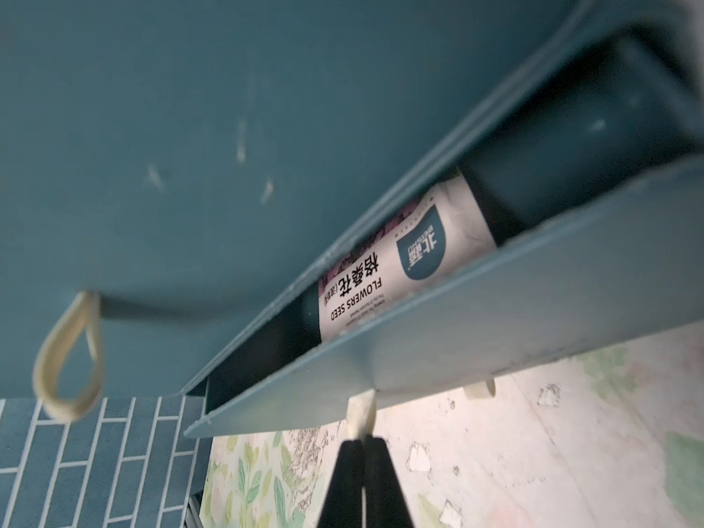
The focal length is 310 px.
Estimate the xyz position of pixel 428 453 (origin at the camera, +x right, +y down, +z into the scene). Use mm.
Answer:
(52, 119, 209)

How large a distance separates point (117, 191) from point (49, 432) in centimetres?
69.5

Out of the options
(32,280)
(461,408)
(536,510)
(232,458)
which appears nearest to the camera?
(32,280)

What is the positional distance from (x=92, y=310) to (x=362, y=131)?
0.056 m

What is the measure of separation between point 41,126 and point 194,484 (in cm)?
76.8

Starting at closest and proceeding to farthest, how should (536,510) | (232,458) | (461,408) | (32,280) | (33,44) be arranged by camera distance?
(33,44), (32,280), (536,510), (461,408), (232,458)

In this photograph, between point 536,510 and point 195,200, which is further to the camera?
point 536,510

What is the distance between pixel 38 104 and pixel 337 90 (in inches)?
1.30

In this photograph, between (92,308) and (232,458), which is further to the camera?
(232,458)

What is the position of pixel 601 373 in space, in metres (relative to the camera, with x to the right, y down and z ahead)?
(0.118, 0.048, 0.145)

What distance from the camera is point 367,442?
0.289ft

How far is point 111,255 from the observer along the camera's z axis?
2.00 inches

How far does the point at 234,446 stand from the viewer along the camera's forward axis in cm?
48.0

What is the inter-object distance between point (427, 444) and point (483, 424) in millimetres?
47

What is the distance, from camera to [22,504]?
475mm

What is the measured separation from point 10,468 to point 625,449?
75.0 cm

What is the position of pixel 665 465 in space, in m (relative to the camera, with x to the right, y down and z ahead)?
(0.127, 0.076, 0.123)

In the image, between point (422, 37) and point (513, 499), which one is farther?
point (513, 499)

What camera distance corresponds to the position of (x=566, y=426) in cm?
15.1

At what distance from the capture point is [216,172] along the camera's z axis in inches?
1.62

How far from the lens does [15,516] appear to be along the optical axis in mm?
469

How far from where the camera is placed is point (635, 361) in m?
0.137

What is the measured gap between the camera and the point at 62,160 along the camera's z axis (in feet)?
0.128
